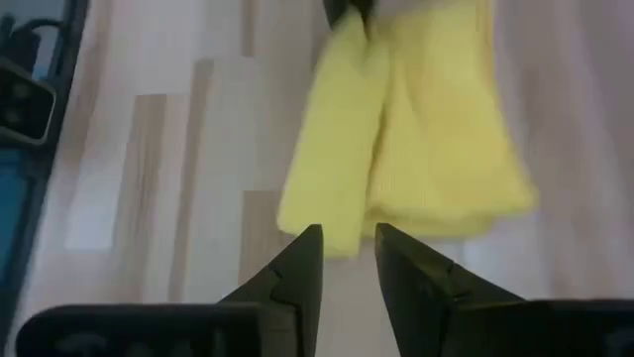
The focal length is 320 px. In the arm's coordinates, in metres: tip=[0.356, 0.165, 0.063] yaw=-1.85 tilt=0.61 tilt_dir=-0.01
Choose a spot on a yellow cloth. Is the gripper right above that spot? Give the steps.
Yellow cloth: at (406, 163)
Going straight down, the gripper lands at: (357, 241)
Error right in the image ≈ 0.029 m
Error up in the image ≈ 0.045 m
Image right, in the arm's axes = (cos(yaw), sin(yaw)) = (cos(-1.85), sin(-1.85)) = (-0.276, -0.961)
Image up, in the arm's axes = (-sin(yaw), cos(yaw)) = (0.961, -0.276)
Move = error right × image right + error up × image up = 0.029 × (-0.276, -0.961) + 0.045 × (0.961, -0.276) = (0.035, -0.040) m
New position = tip + move = (0.356, 0.165) + (0.035, -0.040) = (0.391, 0.125) m
Distance to move = √(0.035² + (-0.040)²) = 0.053 m
Lined up (within 0.02 m)? 0.053 ≥ 0.02, so no
